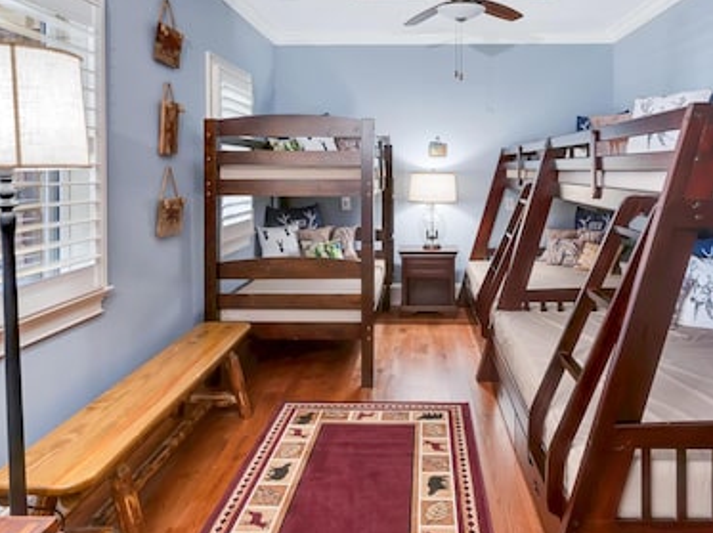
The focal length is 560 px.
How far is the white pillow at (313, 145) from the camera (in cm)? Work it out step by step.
Edges: (297, 144), (335, 144)
Physical size ≈ 29.8 cm
Size in pixels = 335 − 297 = 38 px
Distance from the camera = focal length × physical size / size in pixels = 560 × 29.8 / 38 = 439.2 cm
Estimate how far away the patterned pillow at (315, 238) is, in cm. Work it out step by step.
Edges: (297, 235), (333, 235)
Physical size ≈ 31.4 cm
Size in pixels = 333 − 297 = 36 px
Distance from the camera = focal length × physical size / size in pixels = 560 × 31.4 / 36 = 488.4 cm
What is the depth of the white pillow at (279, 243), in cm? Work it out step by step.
Edges: (258, 240), (298, 240)
Physical size ≈ 33.4 cm
Size in pixels = 298 − 258 = 40 px
Distance from the camera = focal length × physical size / size in pixels = 560 × 33.4 / 40 = 467.6 cm
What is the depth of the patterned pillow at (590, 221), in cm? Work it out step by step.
Edges: (574, 216), (609, 221)
Physical size ≈ 31.8 cm
Size in pixels = √((609 − 574)² + (221 − 216)²) = 35 px
Distance from the camera = focal length × physical size / size in pixels = 560 × 31.8 / 35 = 508.8 cm
